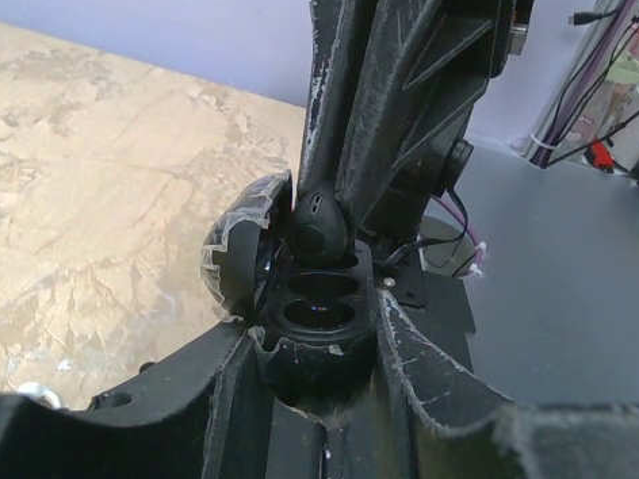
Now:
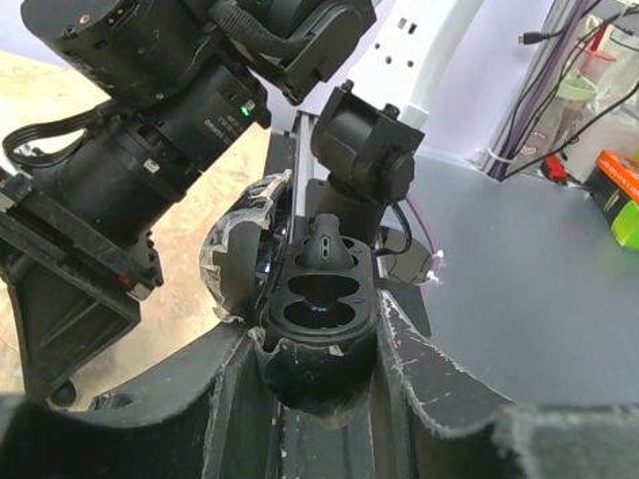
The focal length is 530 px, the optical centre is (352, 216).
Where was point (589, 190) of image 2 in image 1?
[636, 178]
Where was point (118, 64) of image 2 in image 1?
moved
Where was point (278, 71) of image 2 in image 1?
moved
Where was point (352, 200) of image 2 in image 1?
[397, 191]
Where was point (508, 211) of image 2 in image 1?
[552, 201]
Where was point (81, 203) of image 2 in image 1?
moved
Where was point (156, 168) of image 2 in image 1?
moved
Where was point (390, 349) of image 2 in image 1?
on the gripper
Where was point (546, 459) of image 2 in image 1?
on the gripper
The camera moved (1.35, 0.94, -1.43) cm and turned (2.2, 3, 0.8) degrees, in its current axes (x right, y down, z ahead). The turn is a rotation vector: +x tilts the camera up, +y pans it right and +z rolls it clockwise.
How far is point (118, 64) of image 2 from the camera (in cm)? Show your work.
Match in image 1: it moved, so can't triangulate
Depth by eye ≈ 21.3 cm
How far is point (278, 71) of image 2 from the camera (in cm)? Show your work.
Match in image 1: it moved, so can't triangulate
Depth by eye ≈ 26.9 cm
